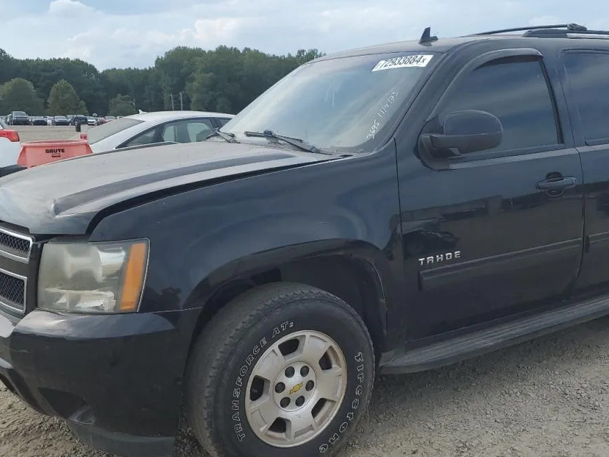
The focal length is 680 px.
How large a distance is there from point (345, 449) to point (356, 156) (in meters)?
1.36

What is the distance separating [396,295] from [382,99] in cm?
100

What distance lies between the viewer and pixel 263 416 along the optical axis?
109 inches

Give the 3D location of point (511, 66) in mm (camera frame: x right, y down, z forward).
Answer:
(1123, -880, 3634)

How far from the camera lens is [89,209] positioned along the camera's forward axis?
8.60 feet

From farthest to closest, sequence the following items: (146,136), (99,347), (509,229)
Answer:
(146,136) → (509,229) → (99,347)

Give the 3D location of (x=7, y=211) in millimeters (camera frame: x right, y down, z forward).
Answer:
(-1253, -71, 2992)

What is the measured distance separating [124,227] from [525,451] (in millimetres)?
2016

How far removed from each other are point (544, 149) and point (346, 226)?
1.39 m

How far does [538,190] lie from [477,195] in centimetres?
43

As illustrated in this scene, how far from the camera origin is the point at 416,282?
313cm

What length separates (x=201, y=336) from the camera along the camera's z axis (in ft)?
8.86

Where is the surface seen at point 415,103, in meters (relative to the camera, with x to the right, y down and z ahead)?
(0.54, -0.60, 3.27)

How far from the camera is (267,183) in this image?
2805 millimetres

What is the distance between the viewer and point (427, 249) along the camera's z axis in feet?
10.3

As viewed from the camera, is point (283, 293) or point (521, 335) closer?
point (283, 293)

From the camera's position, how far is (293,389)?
2.83 m

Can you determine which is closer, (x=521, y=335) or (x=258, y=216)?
(x=258, y=216)

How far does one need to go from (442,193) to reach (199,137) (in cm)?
226

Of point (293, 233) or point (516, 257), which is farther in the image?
point (516, 257)

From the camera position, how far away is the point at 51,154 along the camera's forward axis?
23.8 feet

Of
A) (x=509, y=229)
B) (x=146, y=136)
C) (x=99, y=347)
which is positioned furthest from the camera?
(x=146, y=136)

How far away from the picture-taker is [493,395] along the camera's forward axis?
363cm
